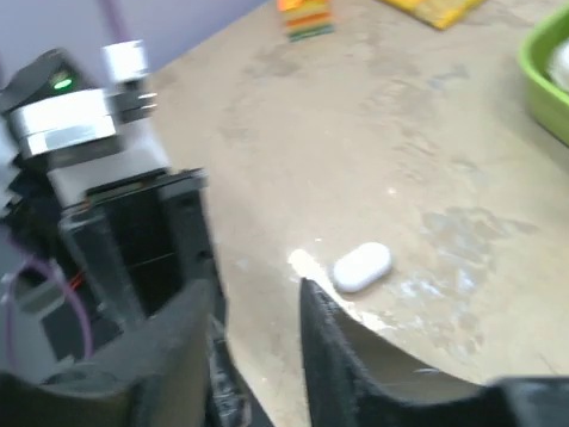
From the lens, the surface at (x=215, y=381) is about 22.4 centimetres away.
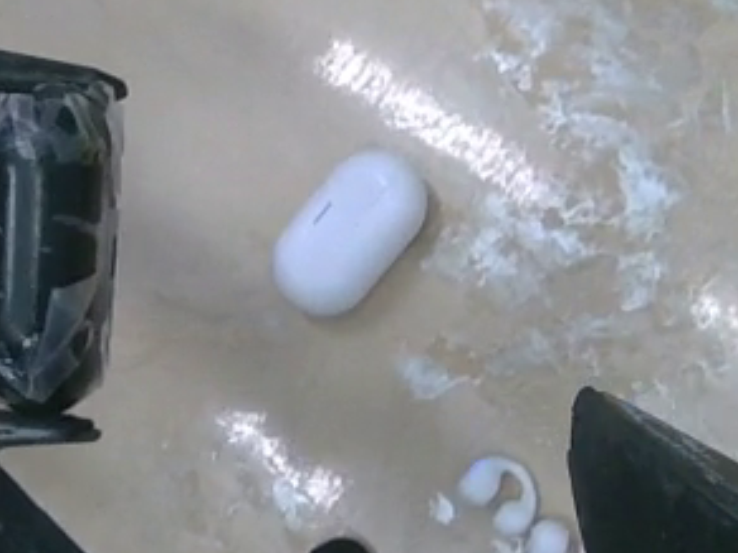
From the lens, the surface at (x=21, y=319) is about 18.4 centimetres away.
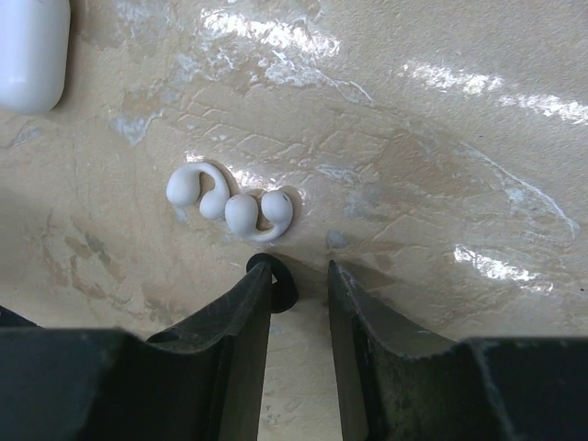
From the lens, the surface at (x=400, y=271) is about 14.4 centimetres away.
